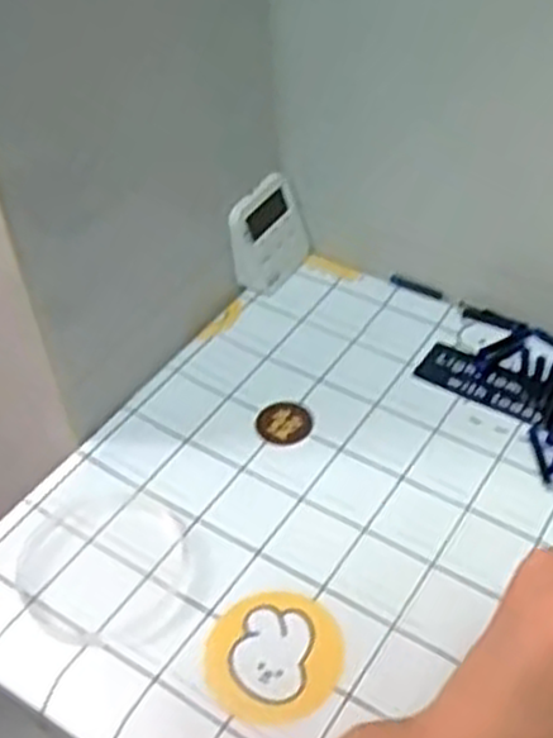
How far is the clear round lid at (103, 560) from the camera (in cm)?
56.6
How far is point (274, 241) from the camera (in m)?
0.759
